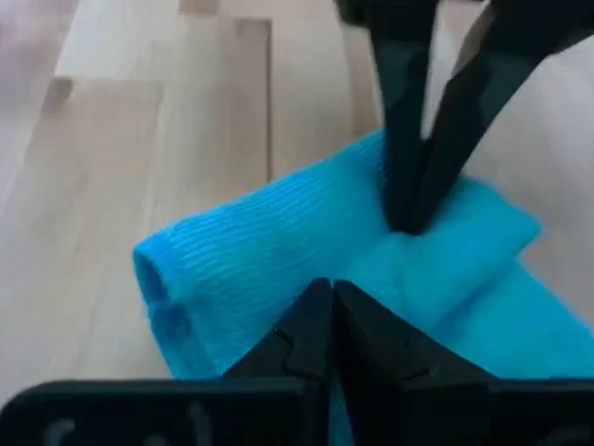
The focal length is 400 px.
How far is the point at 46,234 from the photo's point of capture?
0.13m

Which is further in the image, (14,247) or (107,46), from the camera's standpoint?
(107,46)

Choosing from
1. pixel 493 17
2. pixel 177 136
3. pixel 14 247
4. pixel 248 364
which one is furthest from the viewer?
pixel 177 136

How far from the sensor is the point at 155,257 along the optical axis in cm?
10.3

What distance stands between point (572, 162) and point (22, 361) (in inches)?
8.18

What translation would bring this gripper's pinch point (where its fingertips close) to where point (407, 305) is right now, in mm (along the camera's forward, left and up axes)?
(4, -22, -3)

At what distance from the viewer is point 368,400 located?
0.237ft

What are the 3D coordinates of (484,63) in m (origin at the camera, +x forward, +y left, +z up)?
(0.111, -0.052, 0.044)

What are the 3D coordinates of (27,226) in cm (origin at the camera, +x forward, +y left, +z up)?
(12.8, 8.7, -0.1)

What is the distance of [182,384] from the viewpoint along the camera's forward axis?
0.116 ft

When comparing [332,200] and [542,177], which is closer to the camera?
[332,200]

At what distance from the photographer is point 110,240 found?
0.420 feet

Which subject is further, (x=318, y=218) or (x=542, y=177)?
(x=542, y=177)

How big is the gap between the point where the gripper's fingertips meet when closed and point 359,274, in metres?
0.01

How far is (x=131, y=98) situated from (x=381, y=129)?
0.10 m

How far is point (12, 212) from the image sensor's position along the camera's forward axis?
0.13 metres

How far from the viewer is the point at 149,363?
112mm

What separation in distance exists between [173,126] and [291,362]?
0.12 m

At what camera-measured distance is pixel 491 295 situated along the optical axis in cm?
12.6

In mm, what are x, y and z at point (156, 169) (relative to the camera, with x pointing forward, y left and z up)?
(143, 50, 19)

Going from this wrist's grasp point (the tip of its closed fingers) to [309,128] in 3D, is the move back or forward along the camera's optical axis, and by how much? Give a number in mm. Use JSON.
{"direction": "forward", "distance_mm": 50}

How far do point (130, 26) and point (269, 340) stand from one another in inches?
6.48

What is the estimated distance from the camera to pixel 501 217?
0.14m

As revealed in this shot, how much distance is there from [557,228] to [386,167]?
0.244 ft

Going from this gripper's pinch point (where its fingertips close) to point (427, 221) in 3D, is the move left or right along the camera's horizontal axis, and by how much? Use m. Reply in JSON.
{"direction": "right", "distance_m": 0.033}

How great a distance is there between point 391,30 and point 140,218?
96 millimetres

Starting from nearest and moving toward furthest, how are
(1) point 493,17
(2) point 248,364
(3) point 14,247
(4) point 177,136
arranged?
(2) point 248,364 → (1) point 493,17 → (3) point 14,247 → (4) point 177,136
